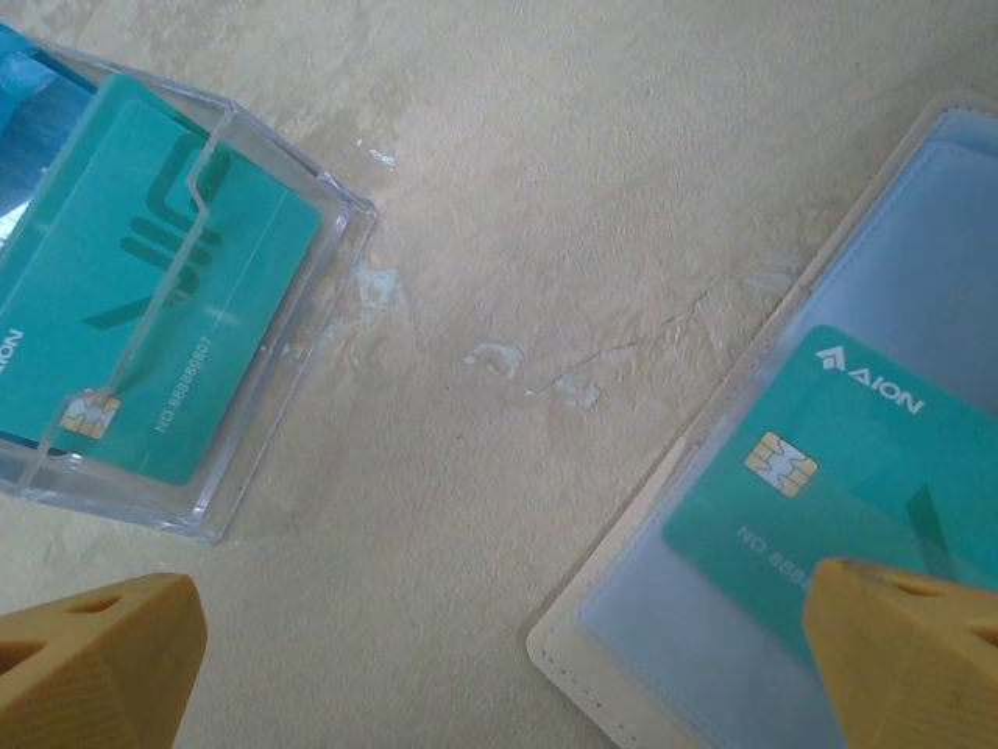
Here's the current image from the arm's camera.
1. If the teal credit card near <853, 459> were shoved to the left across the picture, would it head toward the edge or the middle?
the middle
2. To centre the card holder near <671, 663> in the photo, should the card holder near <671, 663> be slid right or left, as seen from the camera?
left
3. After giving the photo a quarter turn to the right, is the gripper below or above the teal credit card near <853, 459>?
above
